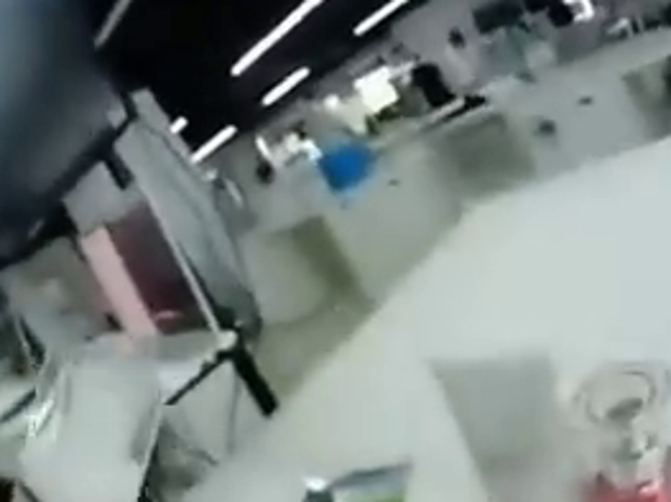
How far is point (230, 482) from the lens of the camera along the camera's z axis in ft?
2.027

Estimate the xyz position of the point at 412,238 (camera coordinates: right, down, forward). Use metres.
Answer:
(0.423, -0.075, 2.955)

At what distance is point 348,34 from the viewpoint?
4.942 m

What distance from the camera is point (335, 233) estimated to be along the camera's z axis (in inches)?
128.38

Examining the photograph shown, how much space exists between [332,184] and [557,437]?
125.15 inches

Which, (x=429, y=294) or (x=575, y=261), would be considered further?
(x=429, y=294)

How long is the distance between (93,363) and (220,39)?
16.270 ft

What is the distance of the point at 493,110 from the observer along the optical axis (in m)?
2.080

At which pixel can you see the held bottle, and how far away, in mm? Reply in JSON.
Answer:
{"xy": [90, 447], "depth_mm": 118}

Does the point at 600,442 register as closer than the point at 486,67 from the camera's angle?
Yes

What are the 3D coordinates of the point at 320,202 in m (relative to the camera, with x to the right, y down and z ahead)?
(-0.088, -0.296, 3.348)

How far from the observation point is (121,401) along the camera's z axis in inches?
4.86

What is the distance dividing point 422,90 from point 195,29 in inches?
81.59

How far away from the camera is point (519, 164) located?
210.5cm

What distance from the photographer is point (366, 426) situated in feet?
1.967

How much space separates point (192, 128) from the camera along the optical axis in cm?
531.1

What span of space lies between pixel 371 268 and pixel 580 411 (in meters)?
3.057
